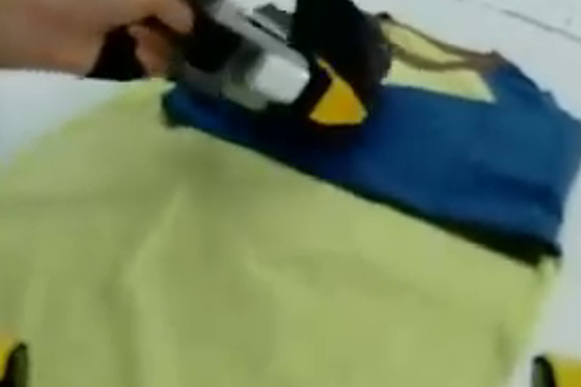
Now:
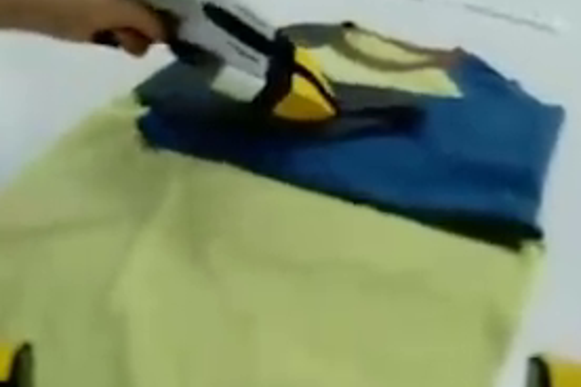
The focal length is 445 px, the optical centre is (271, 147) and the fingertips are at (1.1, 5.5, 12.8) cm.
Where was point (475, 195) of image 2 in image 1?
[497, 206]
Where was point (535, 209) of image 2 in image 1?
[556, 226]
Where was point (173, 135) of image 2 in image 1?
[197, 114]
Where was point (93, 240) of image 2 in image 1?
[106, 217]
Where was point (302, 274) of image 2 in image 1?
[316, 271]
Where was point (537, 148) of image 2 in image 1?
[563, 163]
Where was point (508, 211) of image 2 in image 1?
[529, 226]
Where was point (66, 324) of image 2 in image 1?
[73, 303]
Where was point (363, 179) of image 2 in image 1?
[386, 179]
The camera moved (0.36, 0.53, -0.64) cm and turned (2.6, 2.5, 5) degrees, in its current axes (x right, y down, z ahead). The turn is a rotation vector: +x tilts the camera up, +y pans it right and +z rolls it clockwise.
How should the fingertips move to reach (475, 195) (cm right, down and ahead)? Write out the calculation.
In image 1: (497, 206)
Lens distortion: large, but it has little effect on this depth
With the camera's turn undone = (497, 206) rotated by (-2.6, -2.5, -5) degrees = (479, 206)
Shift in y = 206 − 195 = 11 px
Pixels from centre = 206 − 147 = 59 px
Depth = (focal length × move down − pixels from centre × move ahead) ÷ shift = (445 × 0.53 − 59 × (-0.64)) ÷ 11 = (235.85 − (-37.76)) ÷ 11 = 273.61 ÷ 11 = 24.9 cm
Right of the camera ≈ 12.4 cm
Down from the camera ≈ 2.9 cm
Offset = (right, down, depth) − fingertips = (12.4, 2.9, 24.9) − (1.1, 5.5, 12.8) = (11.3, -2.6, 12.1) cm
Is that point where the fingertips would close? no
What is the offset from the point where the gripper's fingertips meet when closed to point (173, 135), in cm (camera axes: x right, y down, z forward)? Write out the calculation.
In image 1: (197, 114)
Lens distortion: small
With the camera's turn undone = (197, 114) rotated by (-2.6, -2.5, -5) degrees = (175, 141)
Shift in y = 141 − 135 = 6 px, too small to triangulate
Depth by eye ≈ 33.5 cm
Right of the camera = (x − centre x) × depth ÷ focal length = (173 − 271) × 33.5 ÷ 445 = -7.4 cm
Down from the camera = (y − centre y) × depth ÷ focal length = (135 − 147) × 33.5 ÷ 445 = -0.9 cm
Offset = (right, down, depth) − fingertips = (-7.4, -0.9, 33.5) − (1.1, 5.5, 12.8) = (-8.5, -6.4, 20.7) cm
Is that point where the fingertips would close? no
